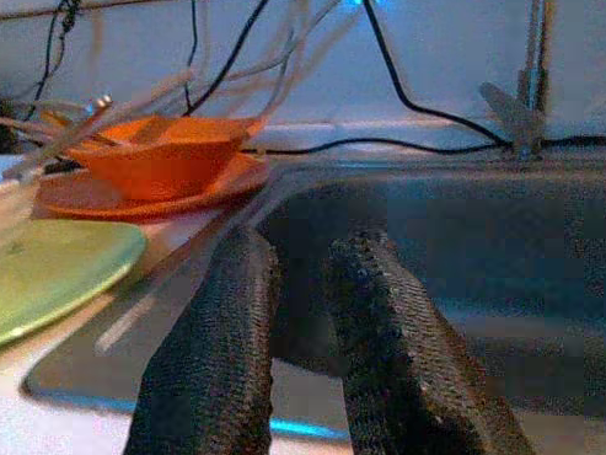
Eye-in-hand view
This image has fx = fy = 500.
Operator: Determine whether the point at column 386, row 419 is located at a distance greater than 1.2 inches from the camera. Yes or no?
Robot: yes
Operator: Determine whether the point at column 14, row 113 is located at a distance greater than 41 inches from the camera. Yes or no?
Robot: no
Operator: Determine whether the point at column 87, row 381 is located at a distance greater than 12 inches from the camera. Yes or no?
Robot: no
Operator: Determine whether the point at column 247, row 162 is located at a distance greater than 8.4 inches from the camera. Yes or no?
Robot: yes
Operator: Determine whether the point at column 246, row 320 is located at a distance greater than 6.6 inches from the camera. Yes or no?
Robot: no
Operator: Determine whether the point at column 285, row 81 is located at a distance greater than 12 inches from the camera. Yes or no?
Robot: yes
